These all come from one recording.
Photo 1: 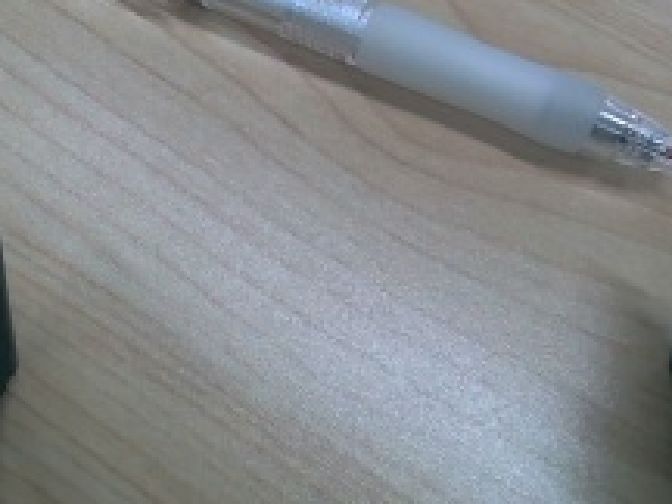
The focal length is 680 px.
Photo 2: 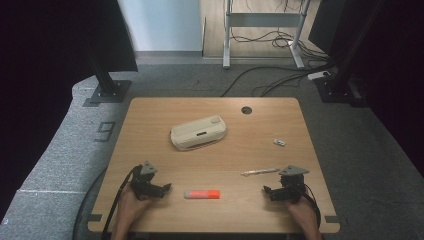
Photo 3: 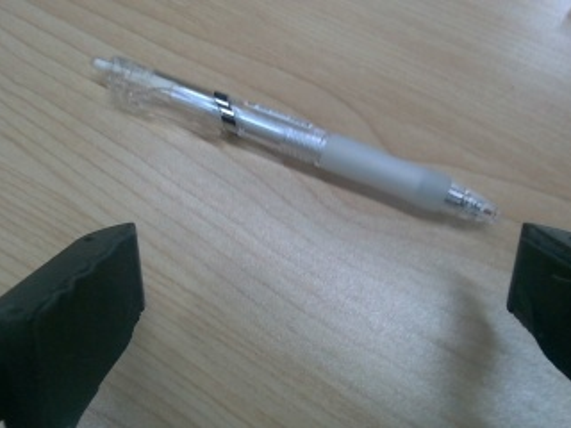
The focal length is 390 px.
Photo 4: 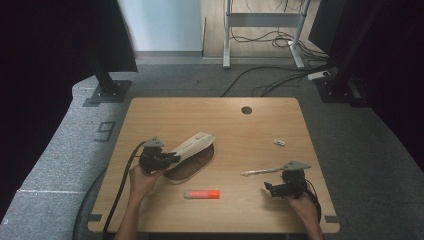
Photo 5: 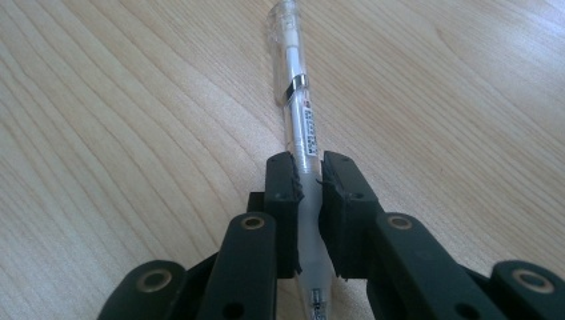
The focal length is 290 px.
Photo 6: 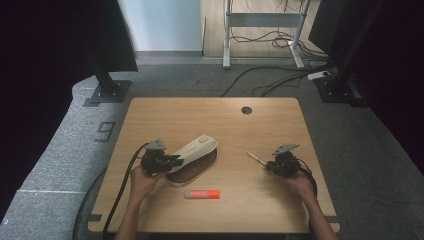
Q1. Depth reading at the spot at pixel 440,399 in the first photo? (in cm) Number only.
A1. 10

